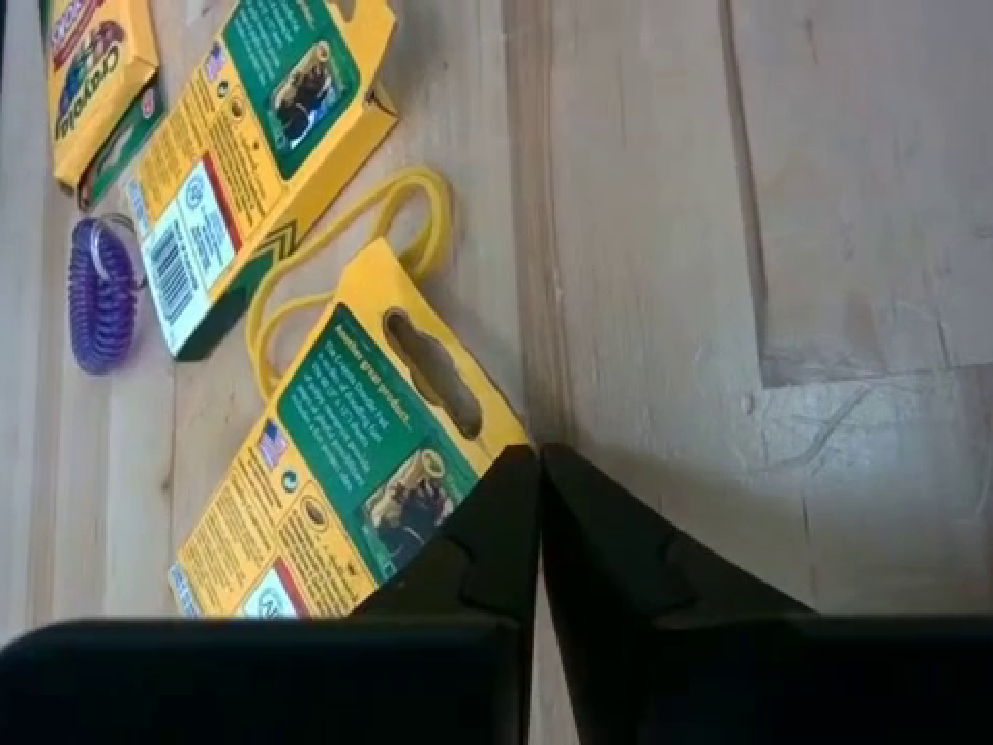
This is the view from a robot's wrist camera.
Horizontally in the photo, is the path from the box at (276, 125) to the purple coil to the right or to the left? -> Left.
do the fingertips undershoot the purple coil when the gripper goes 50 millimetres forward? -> Yes.
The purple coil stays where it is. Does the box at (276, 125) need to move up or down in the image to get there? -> Down.
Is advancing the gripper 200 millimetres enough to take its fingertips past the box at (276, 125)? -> Yes.
